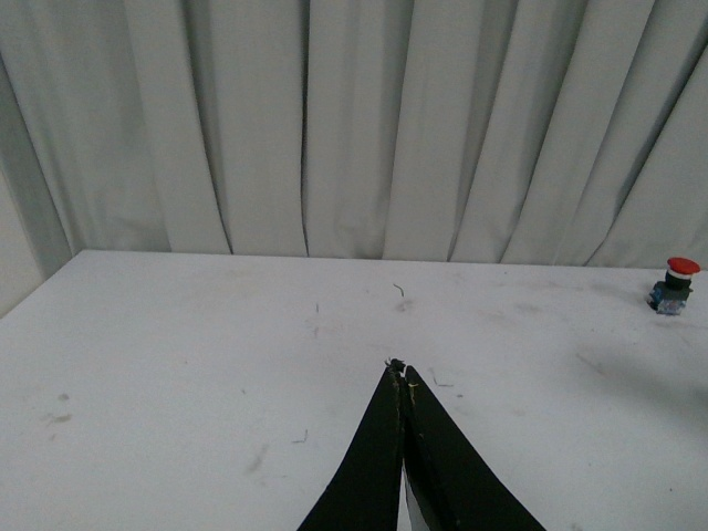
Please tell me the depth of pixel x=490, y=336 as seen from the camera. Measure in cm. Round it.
56 centimetres.
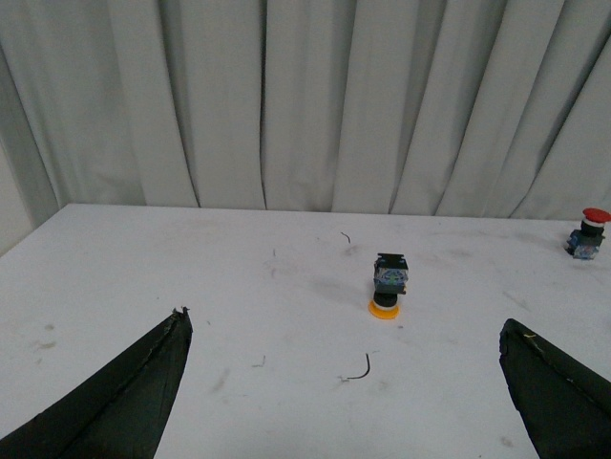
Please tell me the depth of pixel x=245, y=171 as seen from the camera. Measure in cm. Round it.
65 centimetres.
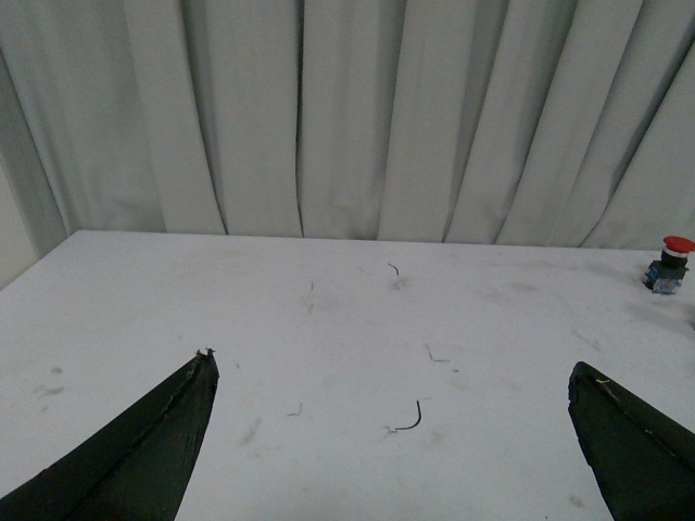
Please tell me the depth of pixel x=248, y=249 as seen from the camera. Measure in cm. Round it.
67 centimetres.
